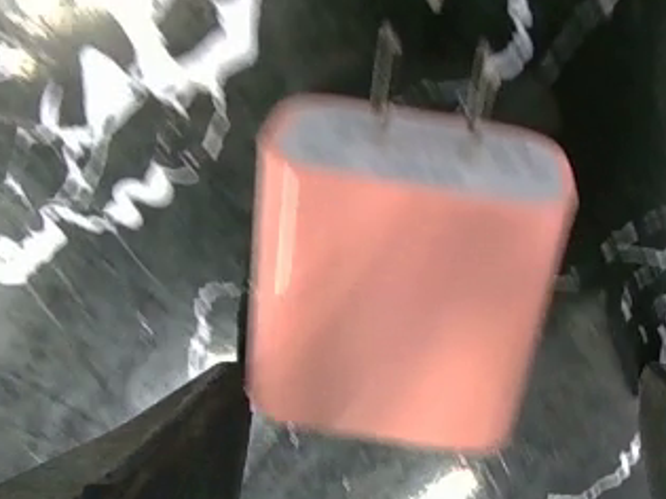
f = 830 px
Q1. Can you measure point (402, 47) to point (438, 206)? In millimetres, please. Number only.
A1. 29

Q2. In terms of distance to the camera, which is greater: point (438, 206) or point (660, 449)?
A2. point (660, 449)

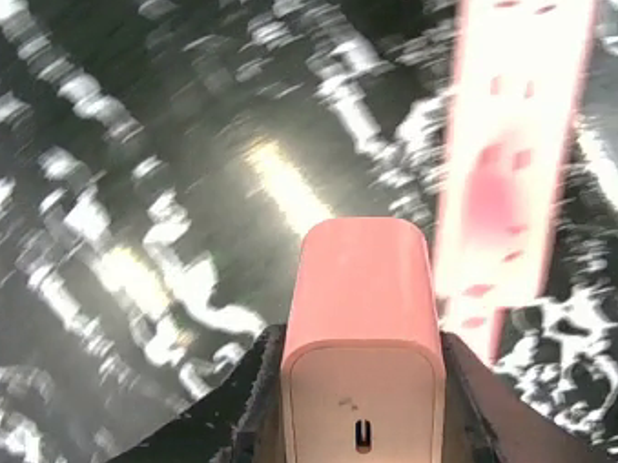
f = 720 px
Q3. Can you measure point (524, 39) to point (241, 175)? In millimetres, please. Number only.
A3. 141

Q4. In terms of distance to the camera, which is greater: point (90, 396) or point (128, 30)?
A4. point (90, 396)

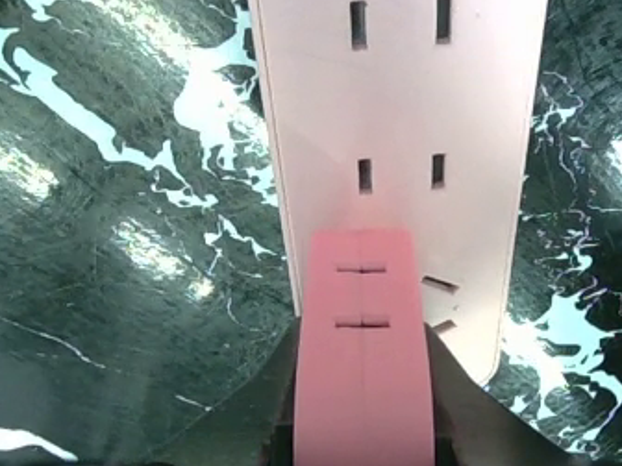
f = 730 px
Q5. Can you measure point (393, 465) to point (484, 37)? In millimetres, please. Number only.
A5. 62

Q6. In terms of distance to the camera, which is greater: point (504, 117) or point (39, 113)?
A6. point (39, 113)

